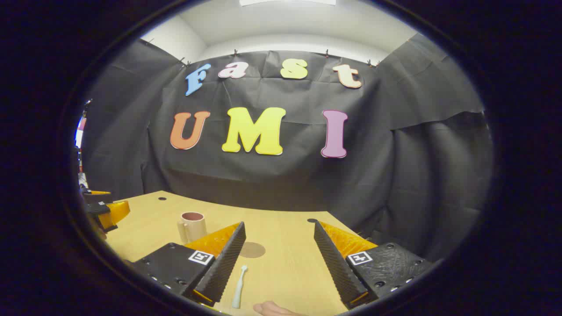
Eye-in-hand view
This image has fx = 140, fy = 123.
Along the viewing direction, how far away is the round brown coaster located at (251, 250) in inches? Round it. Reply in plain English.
14 inches or so.
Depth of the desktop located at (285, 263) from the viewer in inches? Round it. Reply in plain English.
Looks like 12 inches.
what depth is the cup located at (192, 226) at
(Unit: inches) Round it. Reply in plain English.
Roughly 13 inches from the viewpoint.
